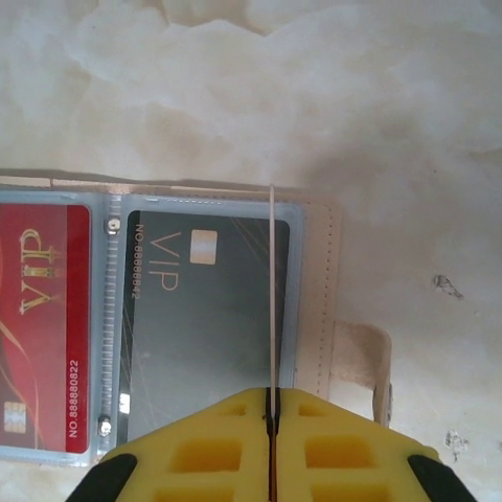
Question: What's the z-distance of the thin card at (272, 282) from the camera?
Answer: 0.136 metres

Question: How far forward, along the gripper's axis, is the dark grey card at (198, 314) from the tips of the jaws?
Answer: 0.047 metres

Question: does the gripper's pointing line pass within 0.047 metres of the dark grey card at (198, 314)
(yes/no)
Answer: yes

Question: Checking: how far is the red card at (17, 314) from my camera right now?
Answer: 0.143 metres

Question: Quick sanity check: is the open tan card holder at (325, 273) closer than 0.1 metres to the end effector tips? (yes/no)
Answer: yes

Question: Test item: indicate whether the red card at (17, 314) is located left or right of the gripper.
Answer: left

